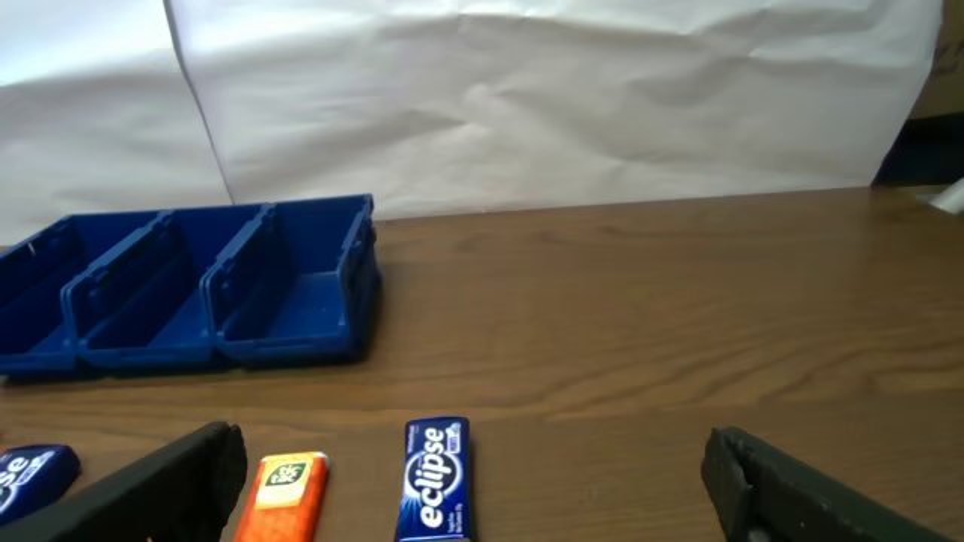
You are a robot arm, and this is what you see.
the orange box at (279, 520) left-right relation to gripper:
left
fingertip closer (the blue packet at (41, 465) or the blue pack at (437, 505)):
the blue pack
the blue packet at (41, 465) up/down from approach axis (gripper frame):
down: 158 millimetres
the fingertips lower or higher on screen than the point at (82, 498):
higher
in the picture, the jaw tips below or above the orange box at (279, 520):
above
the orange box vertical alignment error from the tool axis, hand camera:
down: 159 millimetres
